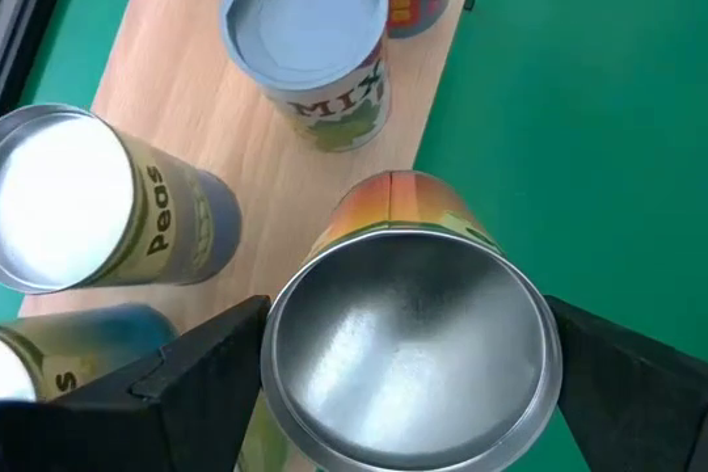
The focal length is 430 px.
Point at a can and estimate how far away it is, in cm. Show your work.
Position in the image: (88, 211)
Edges: (90, 113), (102, 284)
Size in pixels = √((102 - 90)² + (284 - 113)²) = 171 px
Real size ≈ 6.1 cm
Depth = focal length × real size / size in pixels = 430 × 6.1 / 171 = 15.3 cm
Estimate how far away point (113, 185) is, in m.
0.145
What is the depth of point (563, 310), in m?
0.095
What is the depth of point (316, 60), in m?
0.158
